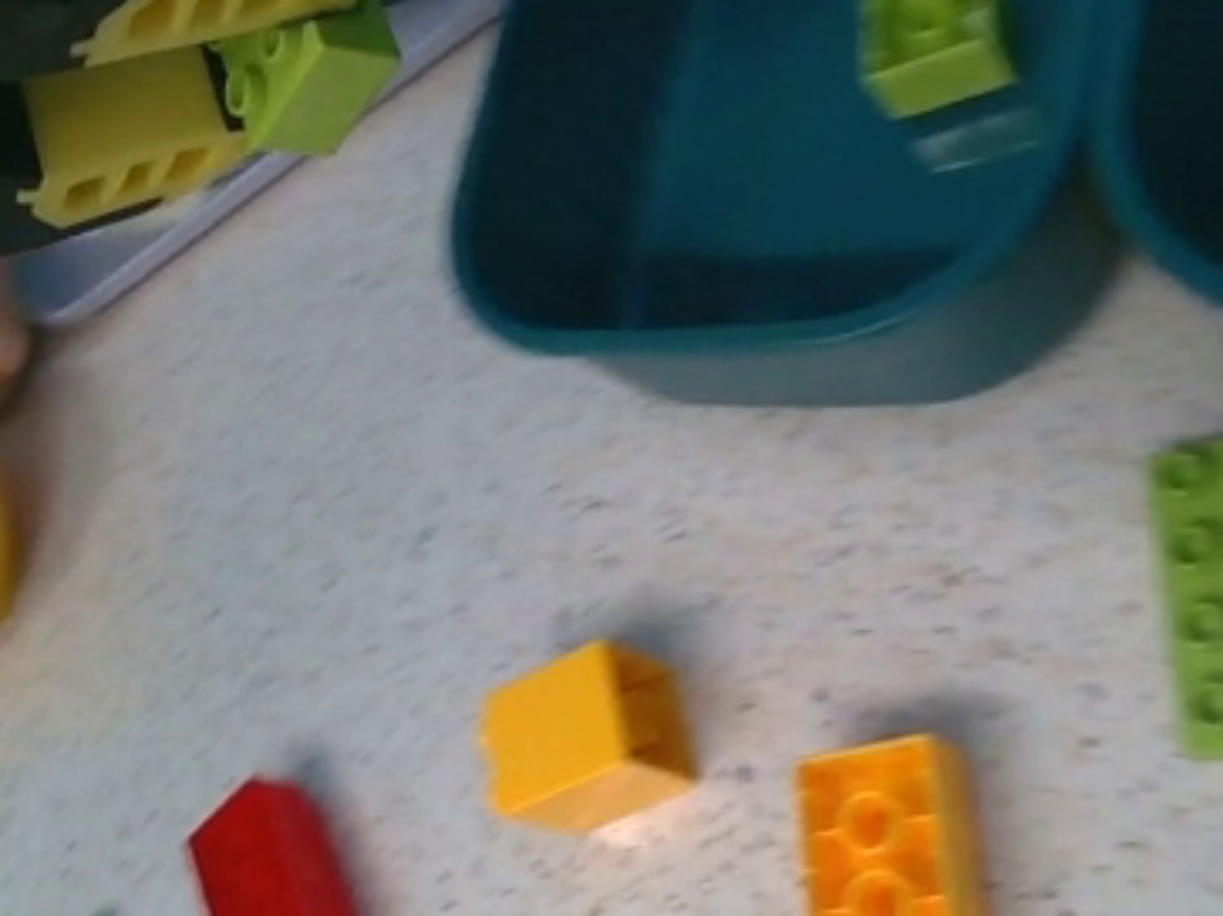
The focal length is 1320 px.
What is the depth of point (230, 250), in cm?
51.1
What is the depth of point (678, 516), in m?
0.350
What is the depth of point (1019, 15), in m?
0.339
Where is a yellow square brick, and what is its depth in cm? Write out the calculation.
Location: (587, 732)
Opposite edges: (487, 790), (683, 693)
Apparent span = sqrt((683 - 487)^2 + (790 - 693)^2) = 219 px
Physical span: about 5.3 cm
Depth = focal length * physical span / apparent span = 1320 * 5.3 / 219 = 31.9 cm
